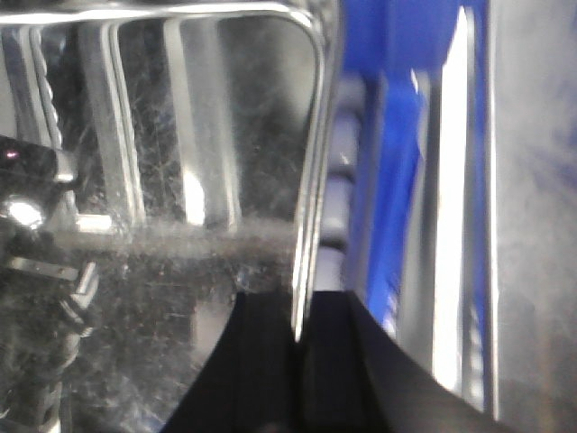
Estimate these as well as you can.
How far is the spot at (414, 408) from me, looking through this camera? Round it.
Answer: Estimated at 7 centimeters.
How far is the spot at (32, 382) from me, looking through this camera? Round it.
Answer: Estimated at 19 centimeters.
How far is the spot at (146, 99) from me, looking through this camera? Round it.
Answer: Estimated at 21 centimeters.
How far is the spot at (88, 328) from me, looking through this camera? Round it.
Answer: Estimated at 19 centimeters.
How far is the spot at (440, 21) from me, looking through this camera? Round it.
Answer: Estimated at 23 centimeters.
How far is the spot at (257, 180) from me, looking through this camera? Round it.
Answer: Estimated at 19 centimeters.
